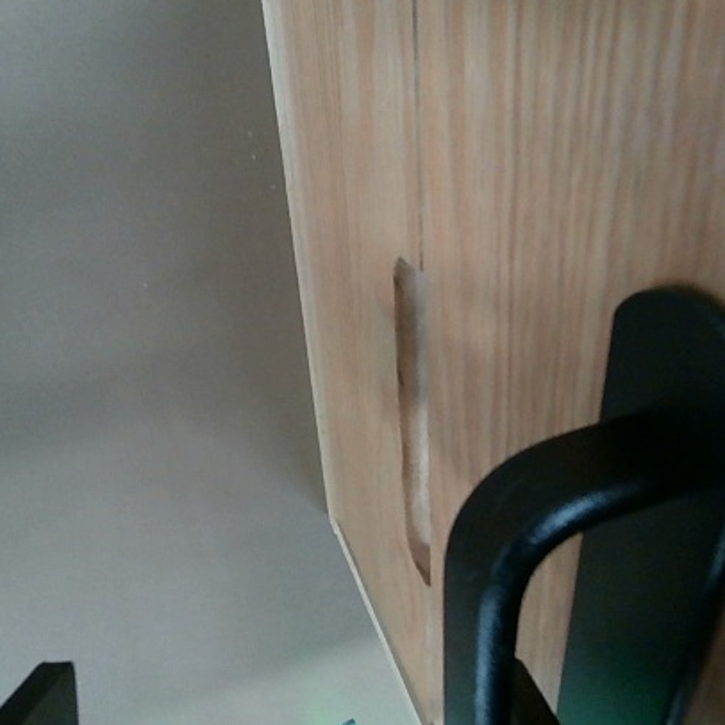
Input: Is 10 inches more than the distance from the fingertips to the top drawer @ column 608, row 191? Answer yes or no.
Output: Yes.
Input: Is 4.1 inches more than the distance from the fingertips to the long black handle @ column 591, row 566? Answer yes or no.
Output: Yes.
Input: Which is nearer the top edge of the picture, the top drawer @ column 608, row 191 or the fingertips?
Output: The top drawer @ column 608, row 191.
